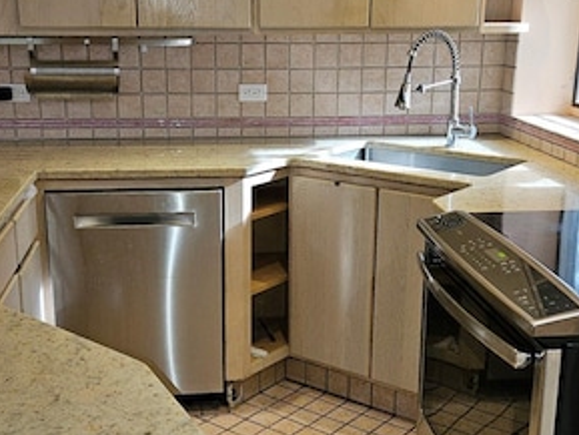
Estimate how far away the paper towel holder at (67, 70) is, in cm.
308.4
